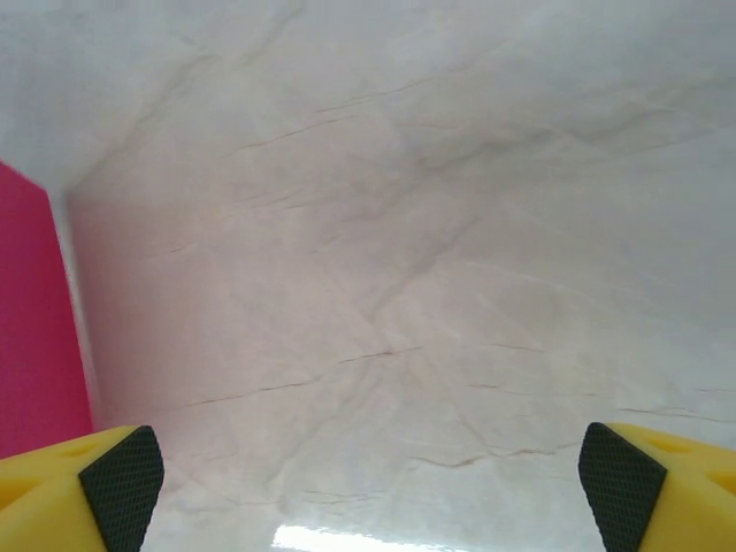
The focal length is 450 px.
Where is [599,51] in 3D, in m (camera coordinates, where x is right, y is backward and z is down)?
(0.094, -0.178, -0.090)

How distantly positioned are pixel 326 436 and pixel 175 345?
0.308 ft

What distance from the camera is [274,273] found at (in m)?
0.22

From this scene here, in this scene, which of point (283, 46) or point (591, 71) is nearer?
point (591, 71)

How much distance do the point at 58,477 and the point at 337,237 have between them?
6.01 inches

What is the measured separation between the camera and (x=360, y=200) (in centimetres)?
20.6

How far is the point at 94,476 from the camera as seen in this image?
0.239 feet

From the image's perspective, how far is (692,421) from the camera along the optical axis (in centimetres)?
15.9

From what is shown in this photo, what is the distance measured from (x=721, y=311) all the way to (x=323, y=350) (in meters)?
0.15

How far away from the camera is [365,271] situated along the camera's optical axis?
20.3cm

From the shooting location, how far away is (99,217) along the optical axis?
25.9cm

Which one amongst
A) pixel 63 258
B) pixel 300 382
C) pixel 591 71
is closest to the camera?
pixel 591 71

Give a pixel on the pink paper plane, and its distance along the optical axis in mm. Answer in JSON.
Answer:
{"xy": [35, 323], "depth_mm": 215}

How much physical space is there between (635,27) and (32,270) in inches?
11.49

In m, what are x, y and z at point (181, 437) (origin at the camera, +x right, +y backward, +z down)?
(-0.093, -0.229, 0.082)

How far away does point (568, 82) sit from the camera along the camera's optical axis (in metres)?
0.18

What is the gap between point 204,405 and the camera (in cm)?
22.6

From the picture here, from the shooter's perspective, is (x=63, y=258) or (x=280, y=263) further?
(x=63, y=258)
